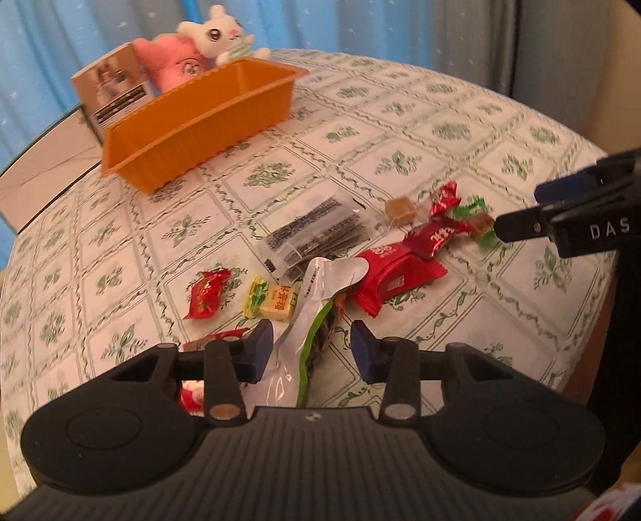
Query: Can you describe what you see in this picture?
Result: Your black gripper is in front of a table with a leafy-patterned cloth, scattered wrapped sweets and packets, an orange plastic basket and two soft toys near blue curtains.
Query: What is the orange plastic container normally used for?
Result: Holding or storing small items
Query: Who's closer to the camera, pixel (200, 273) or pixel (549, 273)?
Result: Pixel (549, 273)
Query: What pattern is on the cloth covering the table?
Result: It has a grid of diamond-like squares with green leafy sprigs inside them.
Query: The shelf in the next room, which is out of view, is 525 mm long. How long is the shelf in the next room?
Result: 525 mm
